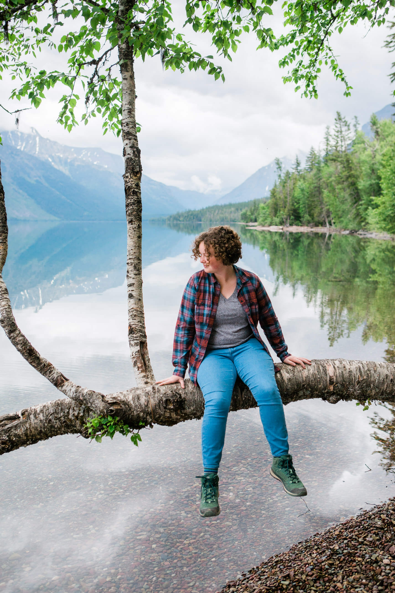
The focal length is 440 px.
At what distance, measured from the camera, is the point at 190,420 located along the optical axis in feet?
25.4

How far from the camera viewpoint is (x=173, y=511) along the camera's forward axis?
16.5ft

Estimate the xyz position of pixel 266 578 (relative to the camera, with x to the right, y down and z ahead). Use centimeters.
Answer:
(53, 215, 339)

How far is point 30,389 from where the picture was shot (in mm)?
9250

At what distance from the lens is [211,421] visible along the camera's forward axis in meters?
3.73

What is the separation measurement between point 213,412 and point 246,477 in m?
2.29

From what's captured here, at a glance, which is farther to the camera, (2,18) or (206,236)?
(2,18)

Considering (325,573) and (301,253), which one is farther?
(301,253)

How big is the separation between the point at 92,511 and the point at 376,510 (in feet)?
10.1

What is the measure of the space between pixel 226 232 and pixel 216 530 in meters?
3.08

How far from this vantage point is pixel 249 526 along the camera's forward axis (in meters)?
4.64

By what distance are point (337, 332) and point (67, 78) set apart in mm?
9590

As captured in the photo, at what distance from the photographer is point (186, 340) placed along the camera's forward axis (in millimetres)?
4324

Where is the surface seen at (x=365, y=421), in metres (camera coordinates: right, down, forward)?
(2.68, 1.99, 7.07)

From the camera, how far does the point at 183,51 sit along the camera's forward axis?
184 inches

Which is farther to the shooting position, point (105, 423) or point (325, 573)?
point (105, 423)

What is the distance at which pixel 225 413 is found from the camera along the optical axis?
3.78 m

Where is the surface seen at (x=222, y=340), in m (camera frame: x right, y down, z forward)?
(0.24, 0.42, 4.25)

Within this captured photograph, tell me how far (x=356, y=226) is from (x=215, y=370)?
2724 inches

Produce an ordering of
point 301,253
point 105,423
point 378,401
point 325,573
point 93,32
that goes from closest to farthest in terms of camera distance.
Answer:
point 325,573 → point 105,423 → point 93,32 → point 378,401 → point 301,253

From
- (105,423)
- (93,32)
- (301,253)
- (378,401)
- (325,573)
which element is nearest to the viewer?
(325,573)

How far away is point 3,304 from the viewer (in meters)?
3.90

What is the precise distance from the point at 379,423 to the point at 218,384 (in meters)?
4.21
